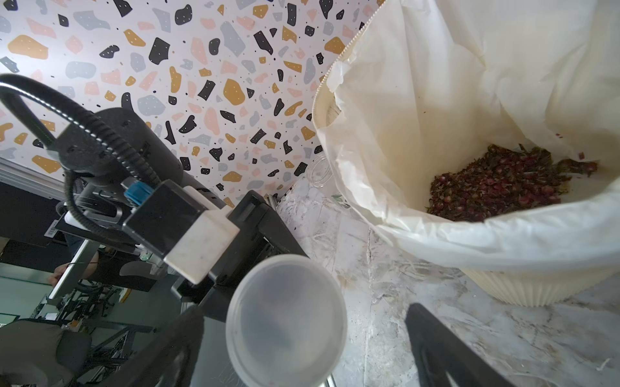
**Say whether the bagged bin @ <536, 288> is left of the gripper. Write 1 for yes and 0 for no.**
0

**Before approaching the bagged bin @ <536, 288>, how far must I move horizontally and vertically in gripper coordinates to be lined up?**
Move the gripper 21.3 cm right and 7.6 cm down.

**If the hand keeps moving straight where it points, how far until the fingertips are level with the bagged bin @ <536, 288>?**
Roughly 8.1 cm ahead of the tips.

